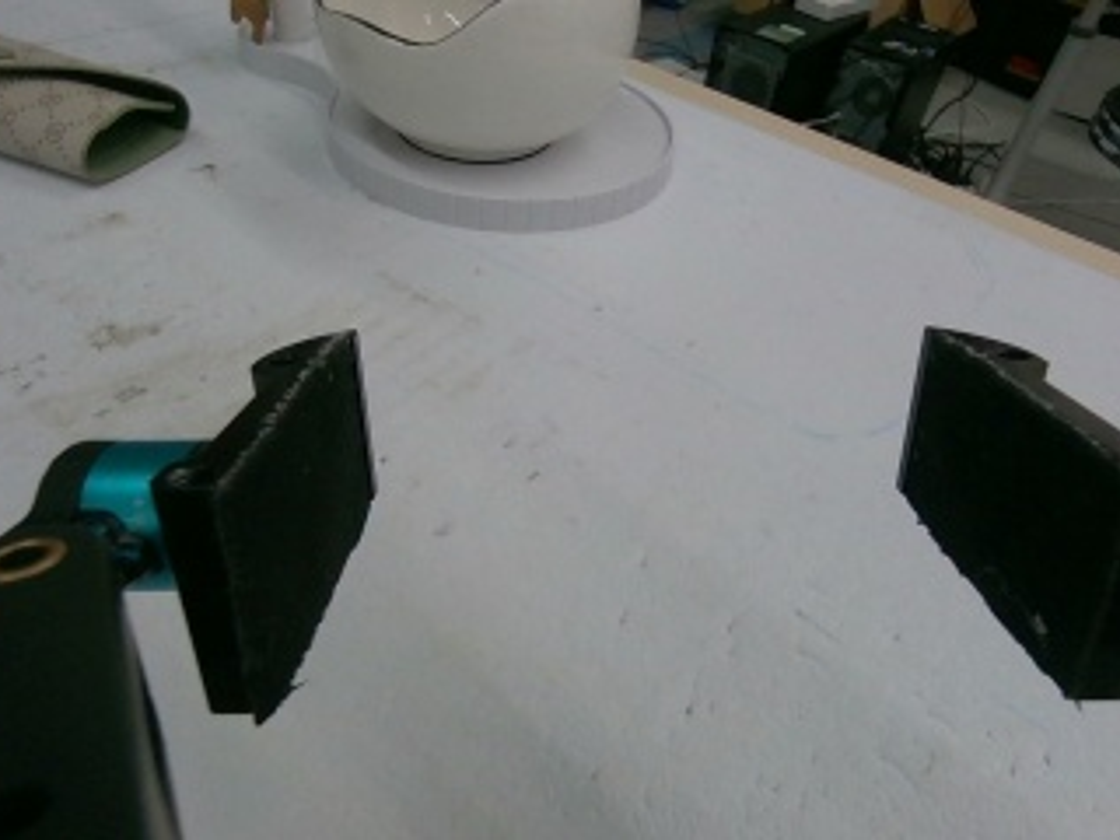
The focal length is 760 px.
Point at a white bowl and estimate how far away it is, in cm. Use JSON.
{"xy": [488, 75], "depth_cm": 28.1}
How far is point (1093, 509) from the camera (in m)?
0.076
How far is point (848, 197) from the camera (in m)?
0.374
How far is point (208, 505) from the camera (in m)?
0.070
